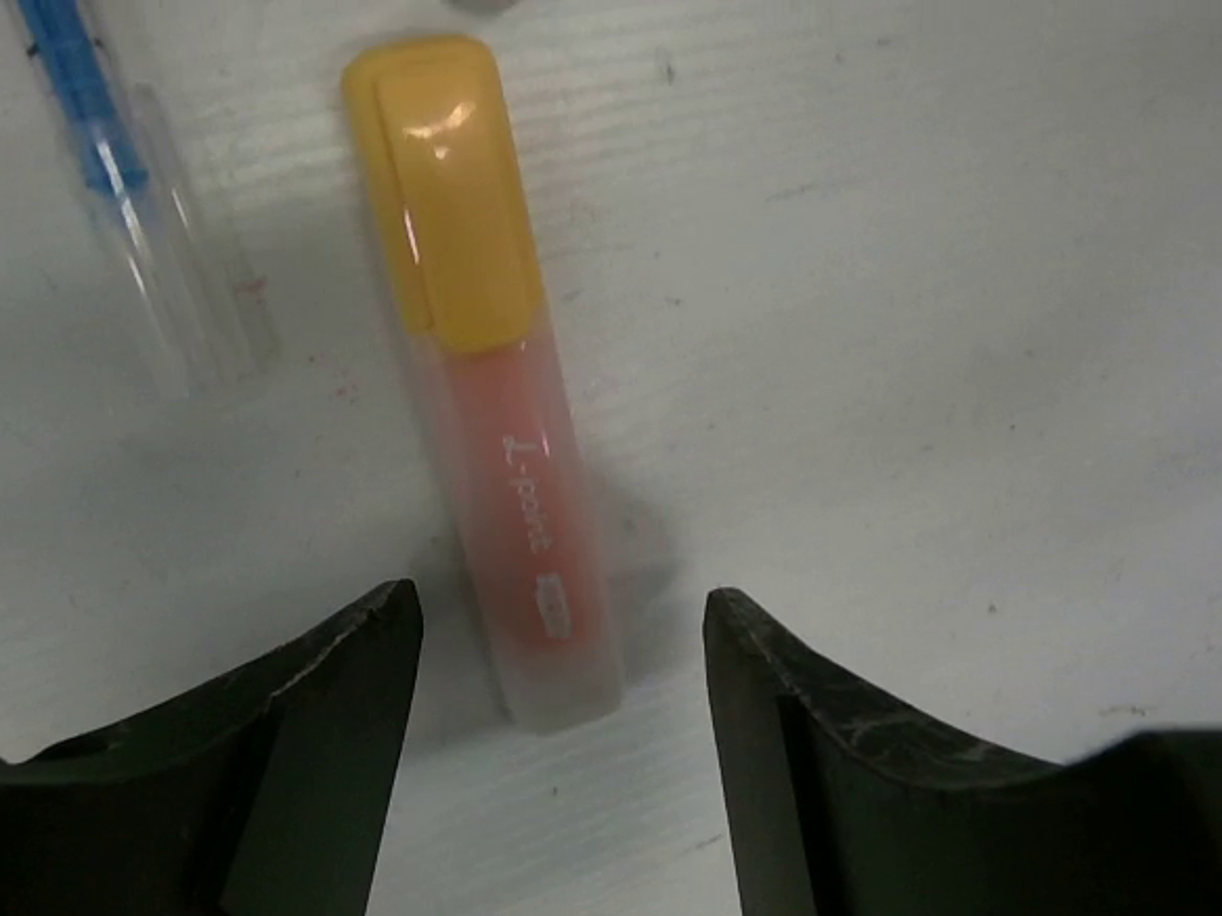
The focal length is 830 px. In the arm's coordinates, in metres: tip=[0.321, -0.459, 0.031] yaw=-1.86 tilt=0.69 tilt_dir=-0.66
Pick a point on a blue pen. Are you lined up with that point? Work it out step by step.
Blue pen: pixel (118, 158)
Spot straight below the gripper: (558, 603)
Error right in the image ≈ -0.064 m
Error up in the image ≈ 0.074 m
Image right, in the arm's axes = (cos(yaw), sin(yaw)) = (cos(-1.86), sin(-1.86)) = (-0.285, -0.958)
Image up, in the arm's axes = (-sin(yaw), cos(yaw)) = (0.958, -0.285)
Move = error right × image right + error up × image up = -0.064 × (-0.285, -0.958) + 0.074 × (0.958, -0.285) = (0.089, 0.040) m
Goal = tip + move = (0.321, -0.459) + (0.089, 0.040) = (0.410, -0.419) m
Distance to move = √(0.089² + 0.040²) = 0.098 m
Lined up (within 0.02 m)? 0.098 ≥ 0.02, so no
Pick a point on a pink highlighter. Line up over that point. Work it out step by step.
Pink highlighter: pixel (502, 401)
Spot straight below the gripper: (558, 603)
Error right in the image ≈ -0.010 m
Error up in the image ≈ 0.038 m
Image right, in the arm's axes = (cos(yaw), sin(yaw)) = (cos(-1.86), sin(-1.86)) = (-0.285, -0.958)
Image up, in the arm's axes = (-sin(yaw), cos(yaw)) = (0.958, -0.285)
Move = error right × image right + error up × image up = -0.010 × (-0.285, -0.958) + 0.038 × (0.958, -0.285) = (0.039, -0.001) m
Goal = tip + move = (0.321, -0.459) + (0.039, -0.001) = (0.360, -0.460) m
Distance to move = √(0.039² + (-0.001)²) = 0.039 m
Lined up to begin with (within 0.02 m)? 0.039 ≥ 0.02, so no
